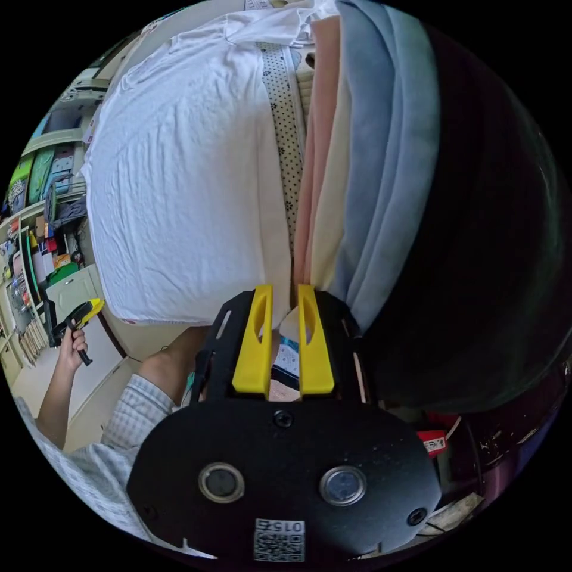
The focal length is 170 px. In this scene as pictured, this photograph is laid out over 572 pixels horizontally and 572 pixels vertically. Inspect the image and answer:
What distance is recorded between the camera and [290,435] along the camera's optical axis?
0.04 meters

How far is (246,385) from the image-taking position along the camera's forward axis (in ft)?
0.20

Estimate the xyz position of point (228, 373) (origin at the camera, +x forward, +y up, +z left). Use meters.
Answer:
(0.063, -0.034, 0.025)

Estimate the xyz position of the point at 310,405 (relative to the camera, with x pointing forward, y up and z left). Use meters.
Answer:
(0.048, -0.038, -0.008)

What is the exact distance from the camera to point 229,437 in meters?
0.04

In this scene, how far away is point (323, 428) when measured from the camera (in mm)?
42

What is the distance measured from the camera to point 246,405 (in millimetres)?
48

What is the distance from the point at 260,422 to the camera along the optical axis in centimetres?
4.3

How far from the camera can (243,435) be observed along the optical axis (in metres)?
0.04

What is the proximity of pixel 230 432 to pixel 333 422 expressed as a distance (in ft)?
0.11

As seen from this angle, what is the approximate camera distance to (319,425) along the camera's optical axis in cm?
4.2

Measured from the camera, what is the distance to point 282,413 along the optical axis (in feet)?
0.15

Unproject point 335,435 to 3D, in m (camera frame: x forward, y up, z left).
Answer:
(0.040, -0.045, -0.015)
